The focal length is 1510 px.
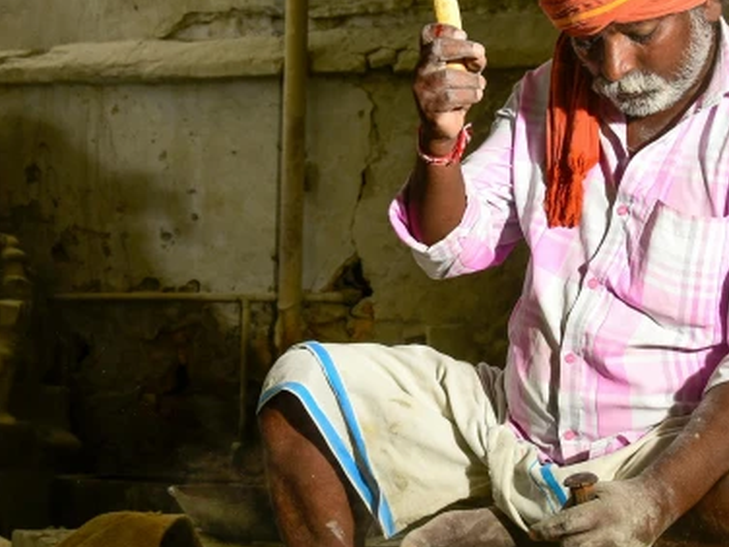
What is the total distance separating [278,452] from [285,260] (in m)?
3.90

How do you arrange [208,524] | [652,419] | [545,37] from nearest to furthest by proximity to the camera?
[652,419] → [208,524] → [545,37]

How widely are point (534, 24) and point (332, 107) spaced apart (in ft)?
3.35

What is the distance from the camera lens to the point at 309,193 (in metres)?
7.10

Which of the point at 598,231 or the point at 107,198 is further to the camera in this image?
the point at 107,198

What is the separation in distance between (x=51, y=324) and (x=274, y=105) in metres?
1.59

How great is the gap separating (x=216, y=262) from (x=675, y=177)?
445 cm

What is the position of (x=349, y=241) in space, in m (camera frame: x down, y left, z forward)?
(-0.15, 0.07, 7.06)

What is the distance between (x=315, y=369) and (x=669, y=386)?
2.34 ft

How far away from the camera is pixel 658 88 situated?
3013mm

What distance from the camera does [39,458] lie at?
22.8 ft

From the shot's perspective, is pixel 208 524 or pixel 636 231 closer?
pixel 636 231

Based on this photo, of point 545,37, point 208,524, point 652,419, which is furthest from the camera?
point 545,37

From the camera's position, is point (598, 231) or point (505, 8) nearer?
point (598, 231)

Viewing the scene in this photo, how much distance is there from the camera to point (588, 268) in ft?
10.1

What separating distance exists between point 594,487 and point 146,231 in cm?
503

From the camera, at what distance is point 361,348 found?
3206 mm

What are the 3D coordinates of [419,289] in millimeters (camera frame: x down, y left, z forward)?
(76, -253, 6947)

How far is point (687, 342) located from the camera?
9.70 feet

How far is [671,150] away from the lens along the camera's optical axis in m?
3.04

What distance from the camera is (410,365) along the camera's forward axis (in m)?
3.20

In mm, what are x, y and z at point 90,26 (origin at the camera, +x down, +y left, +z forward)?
(-1252, 1390, 7587)

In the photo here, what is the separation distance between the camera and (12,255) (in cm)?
717
